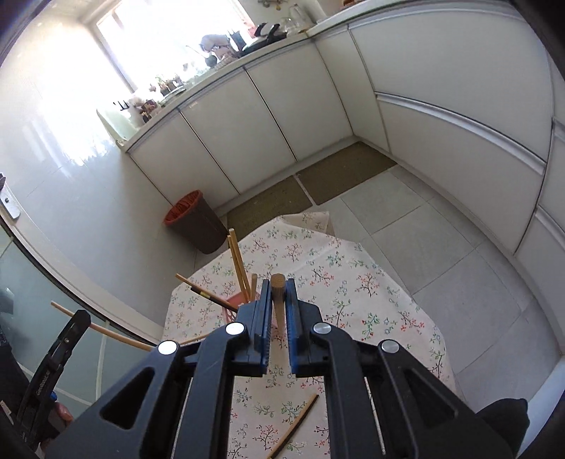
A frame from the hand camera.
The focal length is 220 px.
Question: how far away is the point at (113,231) from the camera in this shot
A. 712 mm B. 442 mm
Answer: A. 712 mm

Question: Quick one: depth of the point at (310,364)?
A. 64 mm B. 117 mm C. 216 mm
Answer: A. 64 mm

Question: Which is further into the scene, the point at (256,113) or the point at (102,218)?
A. the point at (256,113) B. the point at (102,218)
Answer: A. the point at (256,113)

Question: please estimate depth for the point at (208,148)
A. 1091 mm B. 574 mm
Answer: A. 1091 mm

Question: From where this photo was taken, how far away is the point at (296,128)?
A. 667 mm B. 1121 mm
Answer: B. 1121 mm

Question: Find the distance between the point at (326,201) and the camera.
A. 1034 mm B. 1690 mm
Answer: A. 1034 mm

